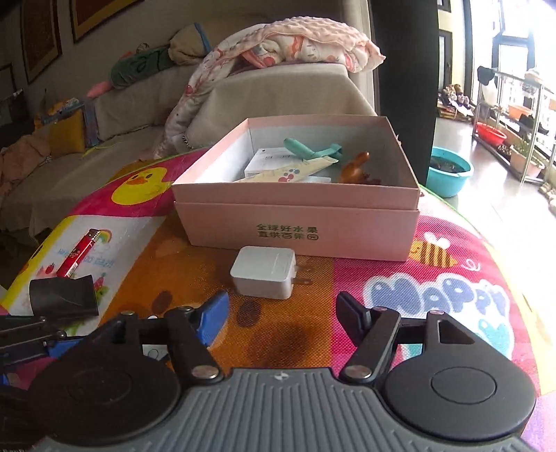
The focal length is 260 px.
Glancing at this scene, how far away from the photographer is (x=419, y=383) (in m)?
0.047

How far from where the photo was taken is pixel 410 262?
197mm

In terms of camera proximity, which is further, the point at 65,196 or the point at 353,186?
the point at 65,196

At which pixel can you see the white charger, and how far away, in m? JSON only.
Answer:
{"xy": [263, 273], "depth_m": 0.181}

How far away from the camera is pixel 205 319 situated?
0.102 m

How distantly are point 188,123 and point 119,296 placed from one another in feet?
1.470

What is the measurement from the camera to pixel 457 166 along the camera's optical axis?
1.192m

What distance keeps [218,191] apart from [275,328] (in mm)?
111

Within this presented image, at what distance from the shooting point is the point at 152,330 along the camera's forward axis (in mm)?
80

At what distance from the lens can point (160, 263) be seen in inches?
9.07

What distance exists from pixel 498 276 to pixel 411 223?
0.377 ft

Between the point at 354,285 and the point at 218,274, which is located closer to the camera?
the point at 354,285

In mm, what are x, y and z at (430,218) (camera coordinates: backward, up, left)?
(-239, 17, -156)

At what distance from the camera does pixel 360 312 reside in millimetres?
103

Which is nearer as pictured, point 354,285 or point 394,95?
point 354,285

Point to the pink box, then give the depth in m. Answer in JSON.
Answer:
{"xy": [298, 222], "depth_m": 0.195}

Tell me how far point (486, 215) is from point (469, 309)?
1.318 m

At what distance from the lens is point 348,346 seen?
0.150 meters

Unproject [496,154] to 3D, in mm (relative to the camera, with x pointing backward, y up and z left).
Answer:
(-1552, 680, -1831)
